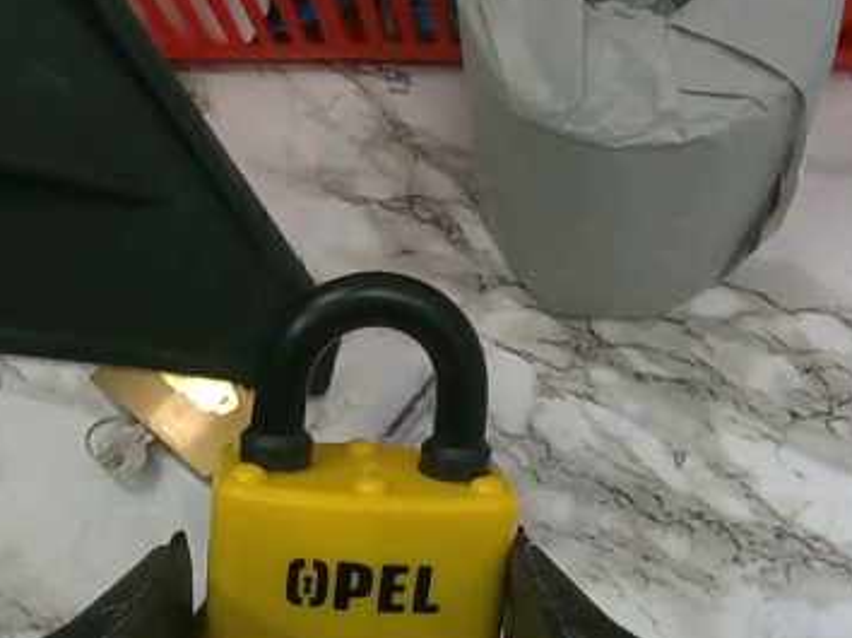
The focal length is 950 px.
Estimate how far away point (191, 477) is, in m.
0.353
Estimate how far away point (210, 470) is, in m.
0.338
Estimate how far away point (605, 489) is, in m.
0.330
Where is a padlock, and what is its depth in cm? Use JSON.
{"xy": [359, 552], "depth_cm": 13.1}
